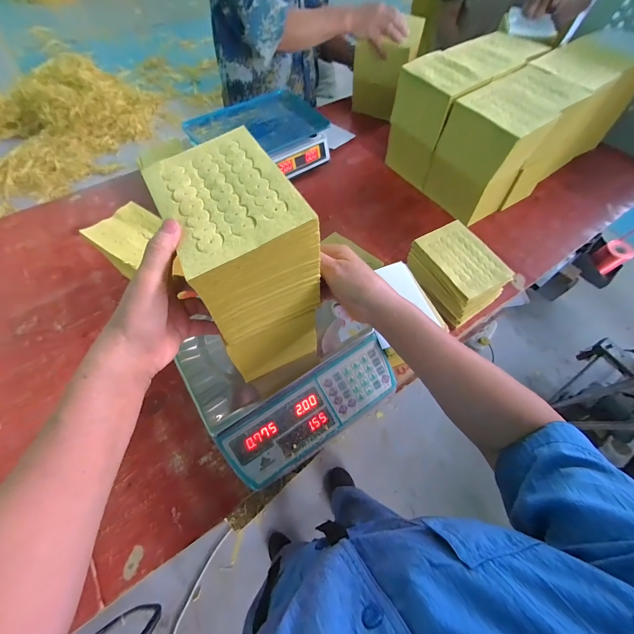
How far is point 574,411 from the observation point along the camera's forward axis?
1070 mm

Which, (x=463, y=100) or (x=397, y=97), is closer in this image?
(x=463, y=100)

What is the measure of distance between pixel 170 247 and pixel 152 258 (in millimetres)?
18

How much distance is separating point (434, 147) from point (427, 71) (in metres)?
0.14

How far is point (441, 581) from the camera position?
0.20 meters

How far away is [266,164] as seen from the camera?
0.873 feet

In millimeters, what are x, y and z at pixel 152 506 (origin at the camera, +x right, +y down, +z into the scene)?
(-254, 293, 422)

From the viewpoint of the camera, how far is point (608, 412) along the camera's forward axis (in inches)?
38.96

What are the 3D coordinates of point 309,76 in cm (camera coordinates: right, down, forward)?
(-2.5, -82.0, 93.3)

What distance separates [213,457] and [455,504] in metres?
1.11

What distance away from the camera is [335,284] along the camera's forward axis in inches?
11.83

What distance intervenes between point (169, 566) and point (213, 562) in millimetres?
158

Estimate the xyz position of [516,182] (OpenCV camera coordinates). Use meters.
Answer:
(0.464, -0.314, 0.637)

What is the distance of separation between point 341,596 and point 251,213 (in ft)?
1.06

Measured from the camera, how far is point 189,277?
215 mm

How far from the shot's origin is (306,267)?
0.923ft

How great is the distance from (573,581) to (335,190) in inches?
31.13

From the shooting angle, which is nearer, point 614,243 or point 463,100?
point 463,100

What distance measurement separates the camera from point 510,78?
567 millimetres

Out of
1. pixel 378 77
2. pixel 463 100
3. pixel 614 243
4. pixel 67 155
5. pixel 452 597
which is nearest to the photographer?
pixel 452 597

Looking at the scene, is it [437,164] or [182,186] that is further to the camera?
[437,164]

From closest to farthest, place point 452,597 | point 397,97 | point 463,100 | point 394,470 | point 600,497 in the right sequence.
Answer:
point 452,597 → point 600,497 → point 463,100 → point 397,97 → point 394,470

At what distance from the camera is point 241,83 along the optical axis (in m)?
0.89
